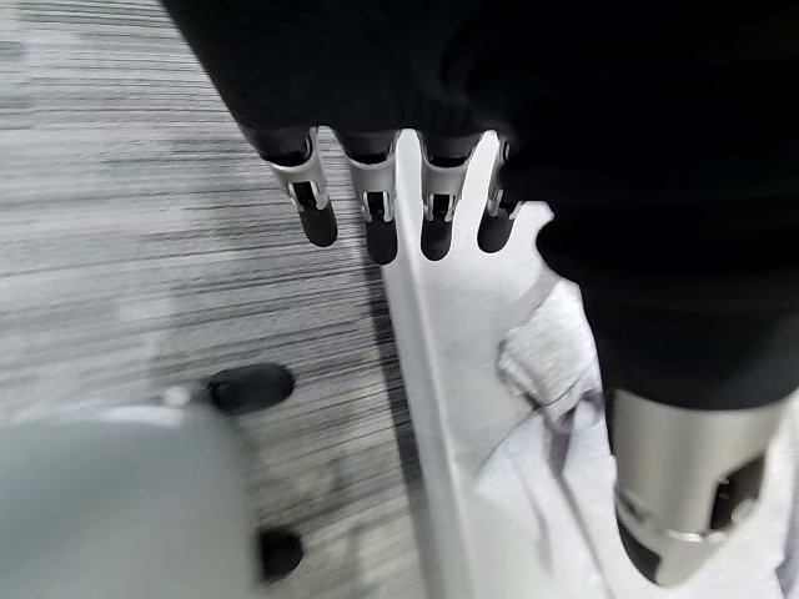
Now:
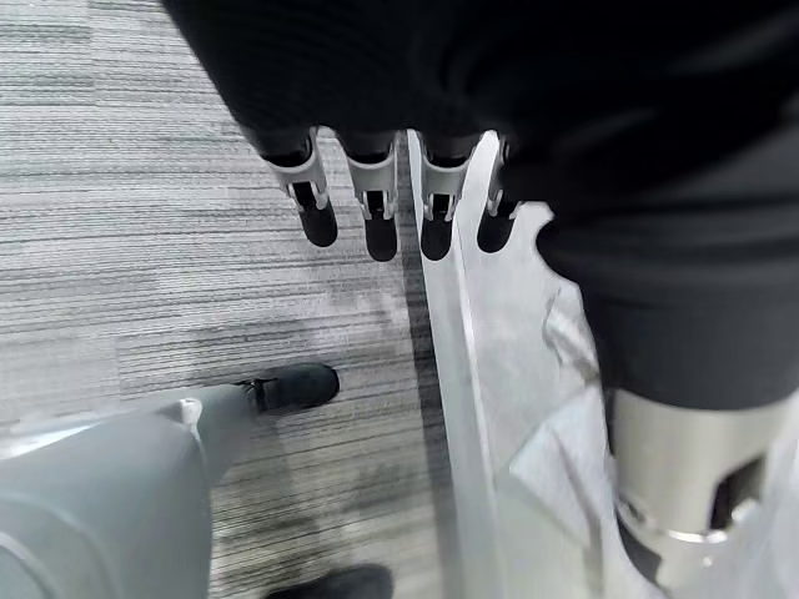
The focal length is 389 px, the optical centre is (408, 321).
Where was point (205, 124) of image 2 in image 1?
[154, 143]
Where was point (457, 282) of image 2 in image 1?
[420, 321]
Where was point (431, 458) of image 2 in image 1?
[401, 454]
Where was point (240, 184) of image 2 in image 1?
[197, 204]
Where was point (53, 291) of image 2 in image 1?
[10, 326]
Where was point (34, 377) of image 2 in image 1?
[1, 415]
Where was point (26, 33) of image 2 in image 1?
out of view
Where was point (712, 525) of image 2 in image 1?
on the gripper
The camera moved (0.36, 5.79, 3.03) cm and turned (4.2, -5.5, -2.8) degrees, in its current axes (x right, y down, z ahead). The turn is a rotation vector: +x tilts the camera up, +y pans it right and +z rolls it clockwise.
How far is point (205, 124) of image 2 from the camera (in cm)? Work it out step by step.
Match in image 1: (154, 143)
Lens distortion: small
Without the rotation = (154, 143) rotated by (-4.2, 5.5, 2.8) degrees = (218, 175)
Shift in y = 175 - 124 = 51 px
Pixels from centre = 175 - 321 = -146 px
Depth = (focal length * move down - pixels from centre * move ahead) / shift = (389 * 5.79 - (-146) * 3.03) / 51 = (2252.31 - (-442.38)) / 51 = 2694.69 / 51 = 52.8 cm
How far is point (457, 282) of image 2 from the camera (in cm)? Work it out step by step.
Match in image 1: (420, 321)
Lens distortion: small
Without the rotation = (420, 321) rotated by (-4.2, 5.5, 2.8) degrees = (457, 351)
Shift in y = 351 - 282 = 69 px
Pixels from centre = 351 - 321 = 30 px
Depth = (focal length * move down - pixels from centre * move ahead) / shift = (389 * 5.79 - 30 * 3.03) / 69 = (2252.31 - 90.9) / 69 = 2161.41 / 69 = 31.3 cm
